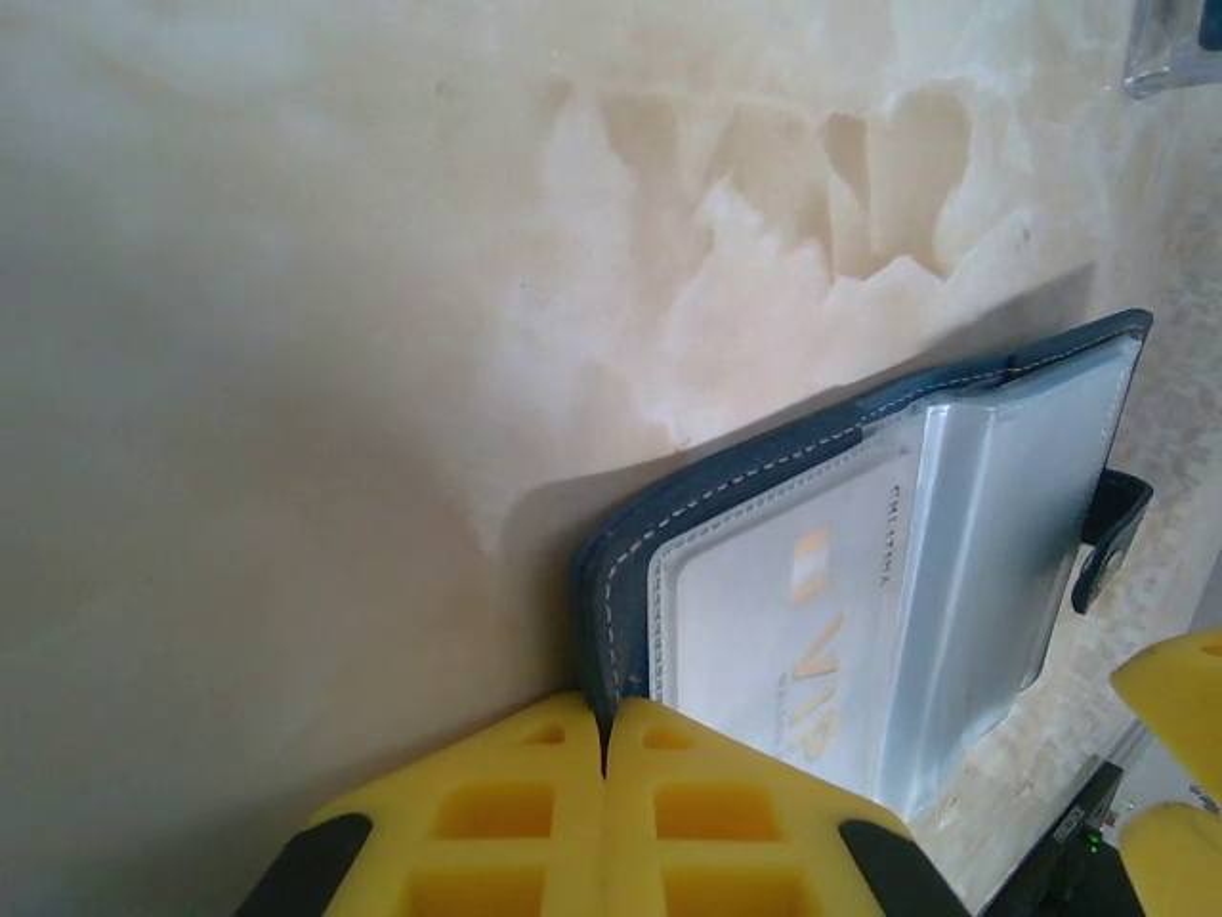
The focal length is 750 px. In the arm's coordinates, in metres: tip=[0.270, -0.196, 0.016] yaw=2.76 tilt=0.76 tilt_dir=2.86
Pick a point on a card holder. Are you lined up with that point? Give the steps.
Card holder: at (837, 591)
Where the gripper would land, going straight down: (585, 724)
Offset right in the picture: about 0.044 m
Offset up in the picture: about 0.006 m
Picture right, in the arm's axes = (cos(yaw), sin(yaw)) = (cos(2.76), sin(2.76)) = (-0.928, 0.372)
Picture up, in the arm's axes = (-sin(yaw), cos(yaw)) = (-0.372, -0.928)
Move = offset right * picture right + offset up * picture up = 0.044 * (-0.928, 0.372) + 0.006 * (-0.372, -0.928) = (-0.043, 0.011) m
Target = tip + move = (0.270, -0.196) + (-0.043, 0.011) = (0.227, -0.185) m
Length of the move = sqrt((-0.043)^2 + 0.011^2) = 0.044 m
Lined up (within 0.02 m)? 0.044 >= 0.02, so no
